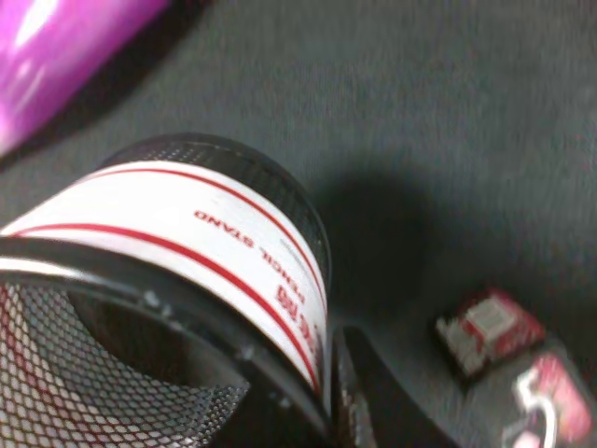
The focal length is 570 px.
1. I'd like the distance from the camera to the eggplant seen at x=65, y=56. (Unit: centimeters)
24.6
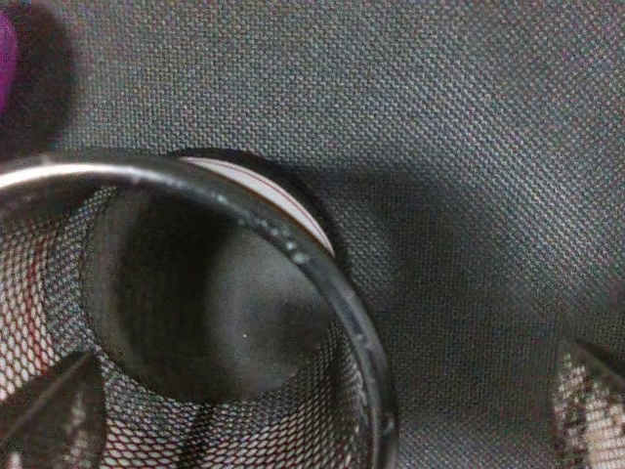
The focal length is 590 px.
2. I'd like the distance from the camera to the pen cup seen at x=342, y=304. (Unit: centimeters)
9.8
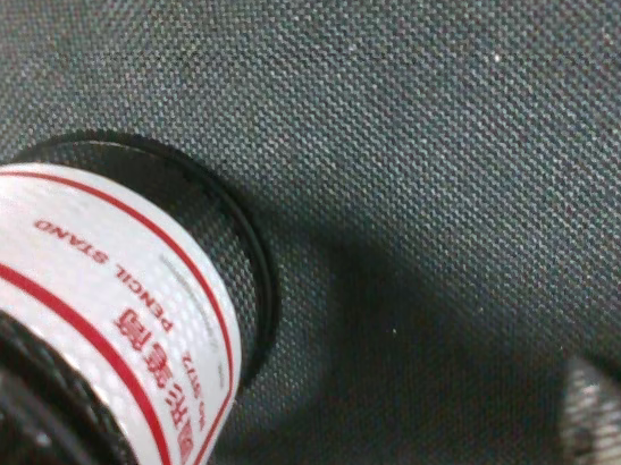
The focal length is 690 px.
3. I'd like the distance from the camera to the cup seen at x=93, y=299. (Unit: centimeters)
10.7
